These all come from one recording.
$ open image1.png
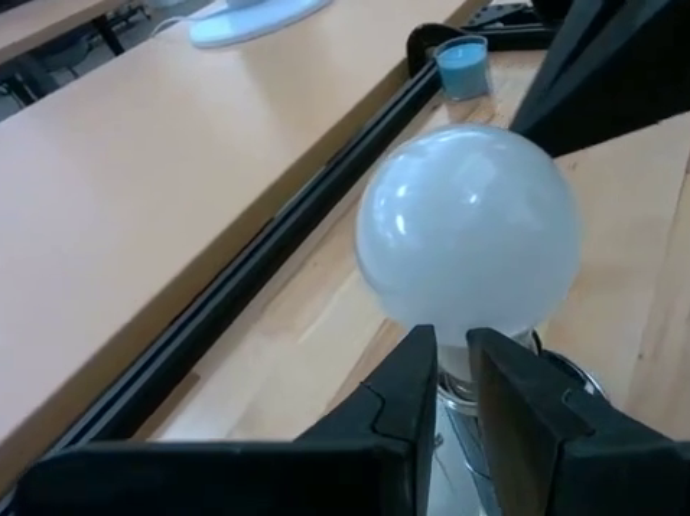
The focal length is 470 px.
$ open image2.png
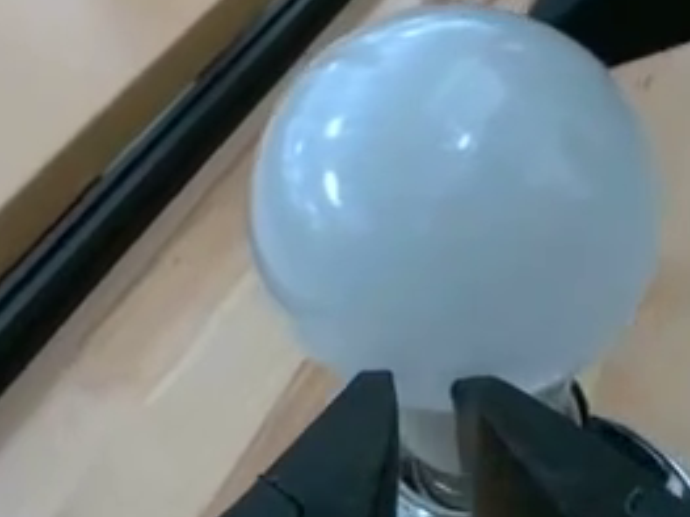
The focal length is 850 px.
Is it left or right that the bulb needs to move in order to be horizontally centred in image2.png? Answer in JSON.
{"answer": "left"}
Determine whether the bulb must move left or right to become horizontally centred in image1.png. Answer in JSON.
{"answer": "left"}
